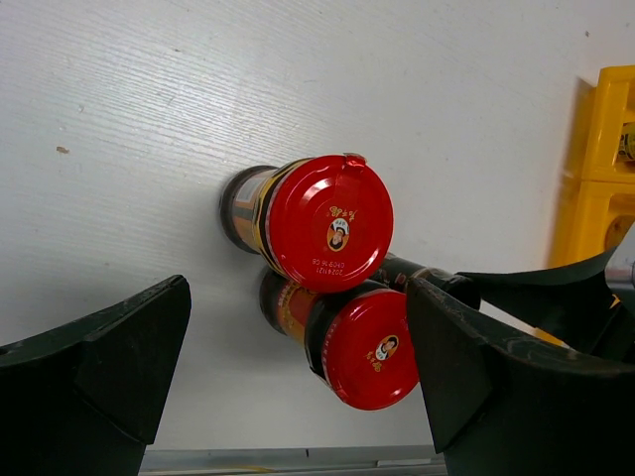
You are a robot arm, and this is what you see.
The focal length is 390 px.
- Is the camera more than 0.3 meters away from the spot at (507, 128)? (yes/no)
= Yes
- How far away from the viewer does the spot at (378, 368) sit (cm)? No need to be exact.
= 21
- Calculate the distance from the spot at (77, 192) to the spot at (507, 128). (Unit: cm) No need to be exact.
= 39
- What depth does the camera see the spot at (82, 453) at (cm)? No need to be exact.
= 8
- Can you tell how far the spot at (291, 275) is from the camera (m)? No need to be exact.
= 0.18
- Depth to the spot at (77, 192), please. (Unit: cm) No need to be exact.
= 25
